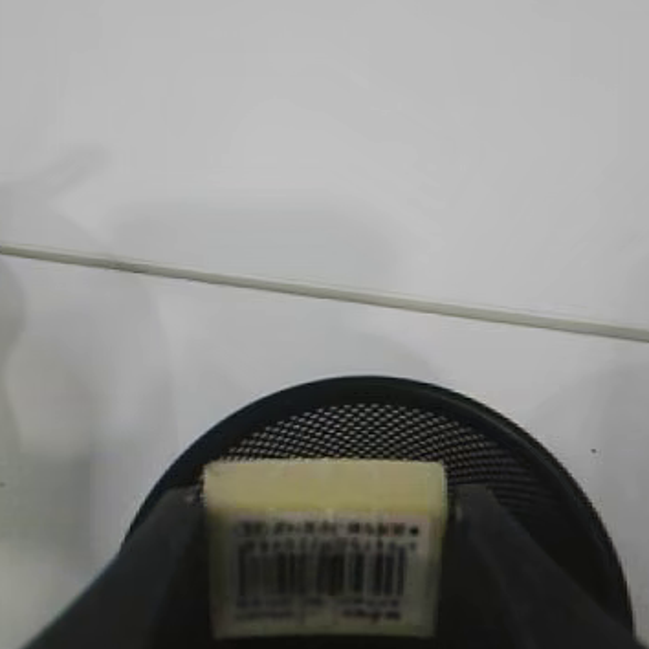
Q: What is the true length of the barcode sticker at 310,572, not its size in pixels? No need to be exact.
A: Approx. 3 cm.
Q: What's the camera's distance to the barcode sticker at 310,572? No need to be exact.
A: Approx. 11 cm.
